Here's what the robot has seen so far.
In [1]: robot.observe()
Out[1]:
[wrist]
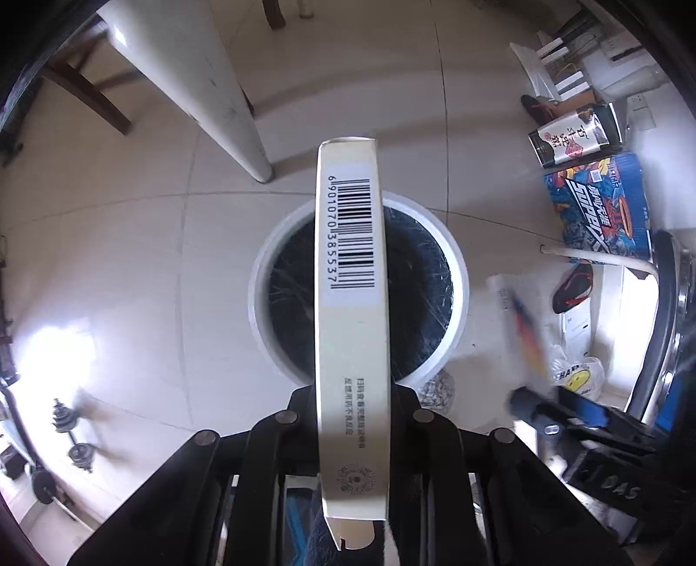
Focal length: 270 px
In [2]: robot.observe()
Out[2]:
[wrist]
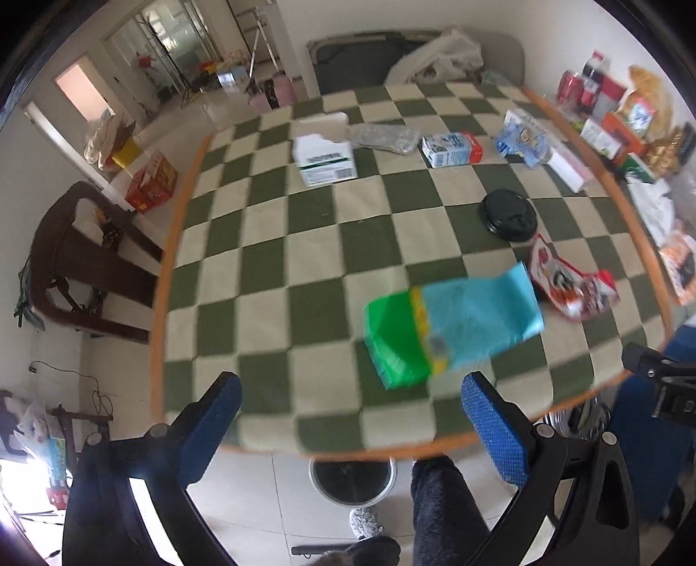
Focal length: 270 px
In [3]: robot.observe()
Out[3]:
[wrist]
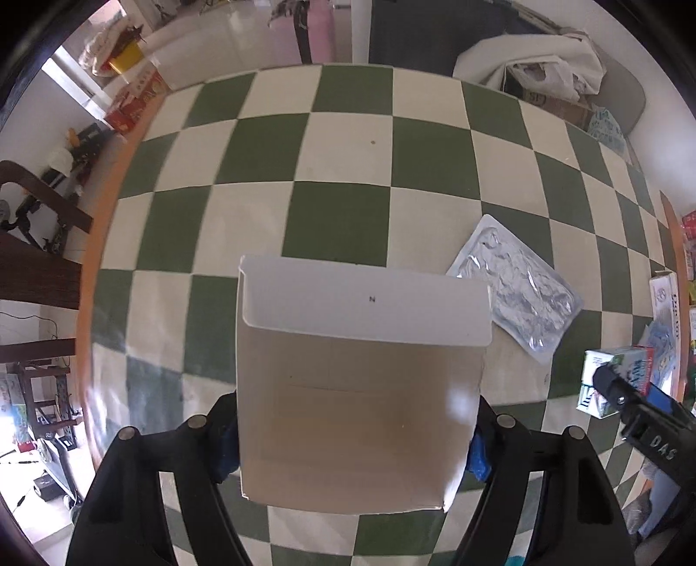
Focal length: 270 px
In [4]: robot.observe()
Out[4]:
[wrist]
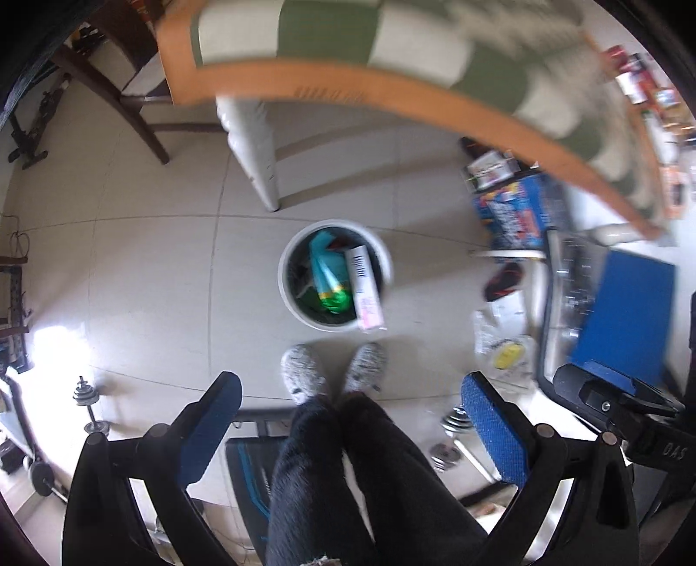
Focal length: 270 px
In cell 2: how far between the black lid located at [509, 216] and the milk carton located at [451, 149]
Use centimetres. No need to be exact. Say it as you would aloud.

thirteen centimetres

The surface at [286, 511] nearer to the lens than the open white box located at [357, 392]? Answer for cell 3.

nope

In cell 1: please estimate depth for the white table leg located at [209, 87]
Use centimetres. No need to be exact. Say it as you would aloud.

fourteen centimetres

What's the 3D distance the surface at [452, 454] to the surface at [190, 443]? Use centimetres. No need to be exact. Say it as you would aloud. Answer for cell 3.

nine centimetres

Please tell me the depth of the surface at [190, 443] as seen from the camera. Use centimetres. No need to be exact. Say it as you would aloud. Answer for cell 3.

six centimetres

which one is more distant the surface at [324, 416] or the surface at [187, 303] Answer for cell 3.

the surface at [187, 303]

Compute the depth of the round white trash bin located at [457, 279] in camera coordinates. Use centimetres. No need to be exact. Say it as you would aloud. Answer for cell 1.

twenty-seven centimetres

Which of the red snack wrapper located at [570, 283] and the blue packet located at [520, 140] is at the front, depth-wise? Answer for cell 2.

the red snack wrapper

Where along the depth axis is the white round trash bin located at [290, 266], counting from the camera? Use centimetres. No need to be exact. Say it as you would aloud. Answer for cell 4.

fifty-four centimetres

